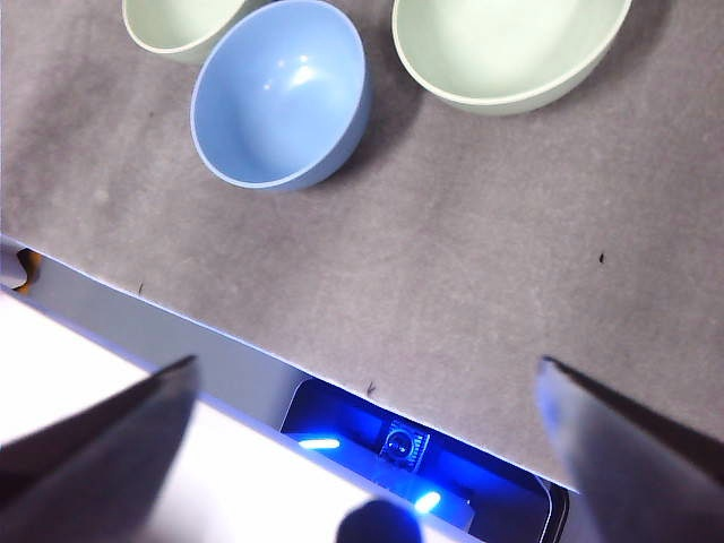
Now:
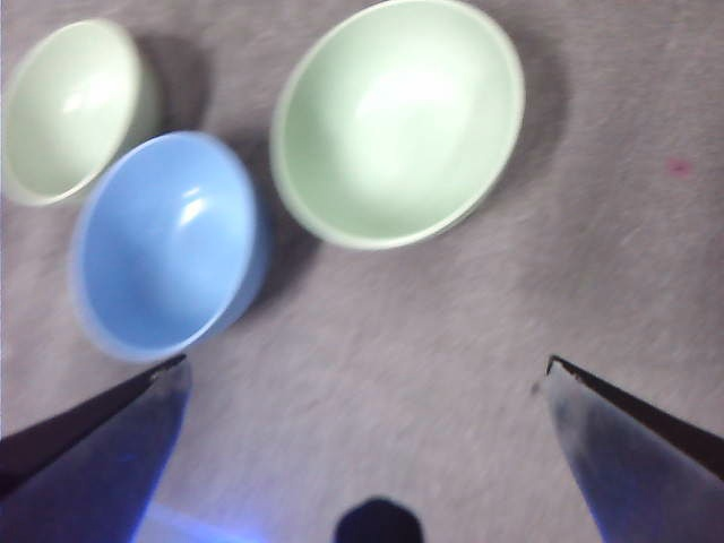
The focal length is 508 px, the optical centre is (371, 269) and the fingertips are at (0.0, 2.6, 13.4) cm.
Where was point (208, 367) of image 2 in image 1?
[291, 222]
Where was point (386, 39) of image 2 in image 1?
out of view
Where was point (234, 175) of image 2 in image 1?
[349, 40]
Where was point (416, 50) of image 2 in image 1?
out of view
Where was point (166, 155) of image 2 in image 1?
[286, 18]
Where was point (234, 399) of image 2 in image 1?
[315, 250]
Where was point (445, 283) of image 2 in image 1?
[528, 163]
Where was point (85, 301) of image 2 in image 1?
[199, 140]
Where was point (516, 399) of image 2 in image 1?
[582, 265]
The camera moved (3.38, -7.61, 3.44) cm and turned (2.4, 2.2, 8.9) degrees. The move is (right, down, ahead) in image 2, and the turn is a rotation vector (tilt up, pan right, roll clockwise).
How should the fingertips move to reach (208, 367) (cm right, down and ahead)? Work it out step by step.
In image 1: (291, 222)
Lens distortion: small
Corrected for the turn = (291, 222) rotated by (-2.4, -2.2, -8.9) degrees = (266, 258)
Shift in y = 258 - 367 = -109 px
Pixels from centre = 258 - 269 = -11 px
Depth = (focal length × move down - pixels from centre × move ahead) / shift = (508 × (-7.61) - (-11) × 3.44) / (-109) = (-3865.88 - (-37.84)) / (-109) = -3828.04 / (-109) = 35.1 cm
Right of the camera ≈ -11.1 cm
Down from the camera ≈ 6.7 cm
Offset = (right, down, depth) - fingertips = (-11.1, 6.7, 35.1) - (0.0, 2.6, 13.4) = (-11.1, 4.1, 21.7) cm
If I closed now, would that point be between the fingertips? no
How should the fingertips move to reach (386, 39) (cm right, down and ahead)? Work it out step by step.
In image 1: out of view, so can't triangulate
Depth by eye ≈ 30.2 cm
Right of the camera = (x - centre x) × depth / focal length = (386 - 371) × 30.2 / 508 = 0.9 cm
Down from the camera = (y - centre y) × depth / focal length = (39 - 269) × 30.2 / 508 = -13.7 cm
Offset = (right, down, depth) - fingertips = (0.9, -13.7, 30.2) - (0.0, 2.6, 13.4) = (0.9, -16.3, 16.8) cm
If I closed now, would that point be between the fingertips? no
